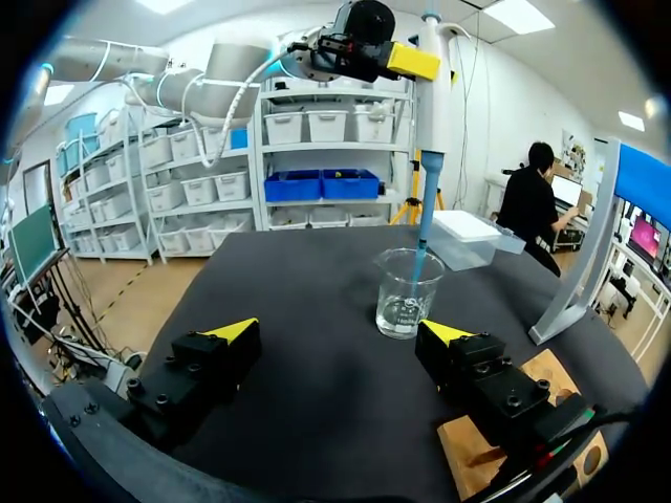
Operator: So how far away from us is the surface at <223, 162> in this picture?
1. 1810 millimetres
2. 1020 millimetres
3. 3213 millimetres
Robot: 1
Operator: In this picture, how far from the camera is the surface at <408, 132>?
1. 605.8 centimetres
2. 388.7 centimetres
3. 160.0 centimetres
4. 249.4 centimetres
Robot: 3
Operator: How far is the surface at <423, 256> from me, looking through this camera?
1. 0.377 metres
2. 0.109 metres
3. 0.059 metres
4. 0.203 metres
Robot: 4
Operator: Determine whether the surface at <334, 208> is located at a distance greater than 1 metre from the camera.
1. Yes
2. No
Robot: 1
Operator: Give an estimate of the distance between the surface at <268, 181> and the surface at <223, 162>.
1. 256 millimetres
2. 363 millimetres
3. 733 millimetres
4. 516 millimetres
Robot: 3
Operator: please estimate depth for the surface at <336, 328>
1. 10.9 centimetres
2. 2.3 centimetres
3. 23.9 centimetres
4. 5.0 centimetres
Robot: 3
